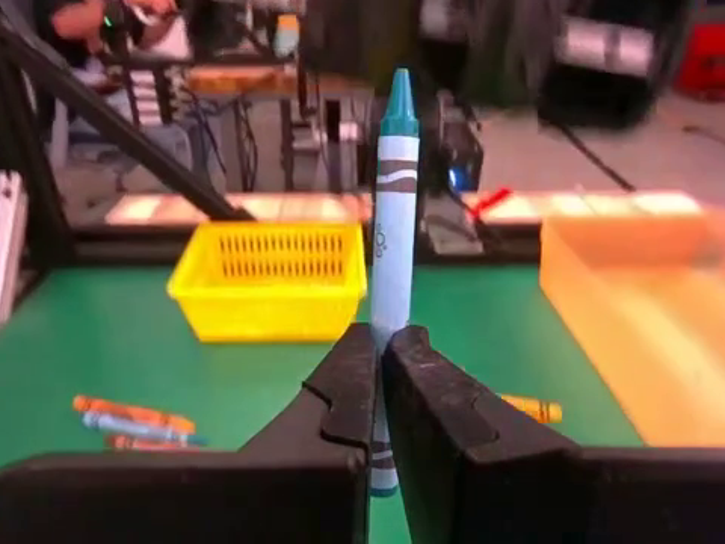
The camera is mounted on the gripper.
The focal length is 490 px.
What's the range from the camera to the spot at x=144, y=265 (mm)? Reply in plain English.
Seen from the camera, the spot at x=144, y=265 lies at a depth of 509 mm.
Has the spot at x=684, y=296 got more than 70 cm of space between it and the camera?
No.
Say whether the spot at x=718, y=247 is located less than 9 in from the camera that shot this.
No.
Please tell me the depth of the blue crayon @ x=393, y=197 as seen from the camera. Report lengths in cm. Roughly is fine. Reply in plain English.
The distance between the lens and the blue crayon @ x=393, y=197 is 10 cm.
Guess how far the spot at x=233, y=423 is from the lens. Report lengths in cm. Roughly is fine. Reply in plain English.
From where the picture was taken, the spot at x=233, y=423 is about 34 cm away.
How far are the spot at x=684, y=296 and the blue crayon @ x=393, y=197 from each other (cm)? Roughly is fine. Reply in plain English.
The direct distance between the spot at x=684, y=296 and the blue crayon @ x=393, y=197 works out to 48 cm.
